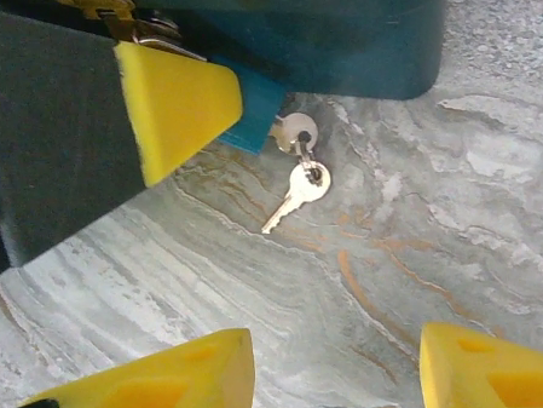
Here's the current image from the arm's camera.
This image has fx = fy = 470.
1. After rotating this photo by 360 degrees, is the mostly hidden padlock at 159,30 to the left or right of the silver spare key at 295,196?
left
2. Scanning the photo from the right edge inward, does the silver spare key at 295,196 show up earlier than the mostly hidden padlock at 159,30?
yes
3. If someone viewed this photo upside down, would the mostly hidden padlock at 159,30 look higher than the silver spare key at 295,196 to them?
no
